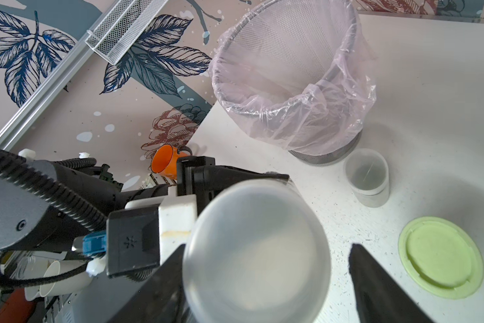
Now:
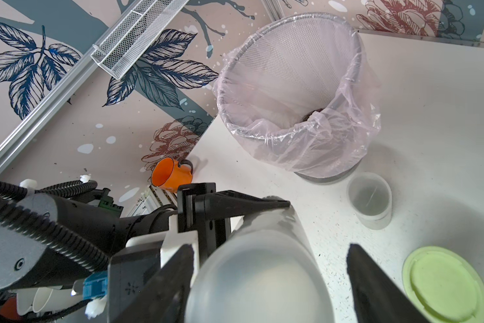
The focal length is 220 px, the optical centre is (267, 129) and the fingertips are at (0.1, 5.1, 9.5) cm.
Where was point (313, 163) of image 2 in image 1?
[310, 140]
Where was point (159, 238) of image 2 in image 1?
[157, 202]
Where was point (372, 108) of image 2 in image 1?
[367, 80]
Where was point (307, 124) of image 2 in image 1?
[302, 97]
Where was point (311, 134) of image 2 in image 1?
[306, 107]
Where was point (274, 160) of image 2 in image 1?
[269, 136]
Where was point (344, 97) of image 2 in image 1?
[339, 68]
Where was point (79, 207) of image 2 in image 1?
[78, 175]
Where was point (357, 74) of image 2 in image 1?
[352, 44]
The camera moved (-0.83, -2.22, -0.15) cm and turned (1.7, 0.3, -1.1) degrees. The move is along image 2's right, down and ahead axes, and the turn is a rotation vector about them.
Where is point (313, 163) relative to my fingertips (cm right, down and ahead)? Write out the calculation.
In image 1: (310, 140)
Lens distortion: small, but non-square pixels can throw off triangulation
Depth ~ 35.1 cm
Right of the camera ~ 7.4 cm
Down from the camera ~ 5.0 cm
Offset = (right, down, depth) - fingertips = (7.4, 5.0, 35.1) - (0.1, 5.1, 9.5) = (7.3, -0.1, 25.6) cm
Between the fingers? no
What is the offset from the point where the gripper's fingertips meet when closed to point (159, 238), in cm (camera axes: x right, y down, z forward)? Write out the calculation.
In image 1: (157, 202)
Lens distortion: small, but non-square pixels can throw off triangulation
Depth ~ 14.4 cm
Right of the camera ~ -7.1 cm
Down from the camera ~ 6.7 cm
Offset = (right, down, depth) - fingertips = (-7.1, 6.7, 14.4) - (0.1, 5.1, 9.5) = (-7.2, 1.6, 4.9) cm
Between the fingers? no
